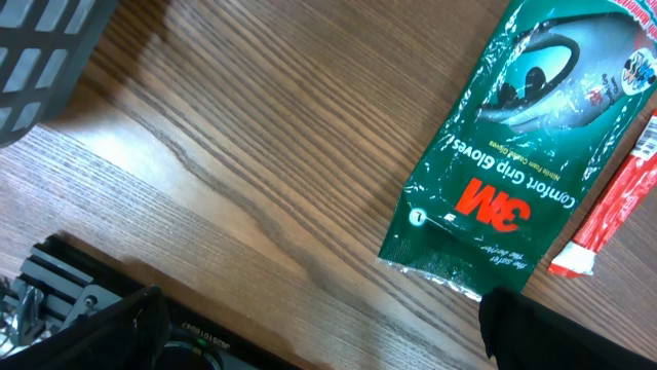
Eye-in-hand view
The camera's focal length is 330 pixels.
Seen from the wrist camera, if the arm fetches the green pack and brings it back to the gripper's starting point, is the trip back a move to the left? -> yes
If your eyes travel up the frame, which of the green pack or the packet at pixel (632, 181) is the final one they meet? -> the green pack
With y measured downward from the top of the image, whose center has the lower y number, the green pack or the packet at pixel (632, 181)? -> the green pack
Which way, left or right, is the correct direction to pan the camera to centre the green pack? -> right
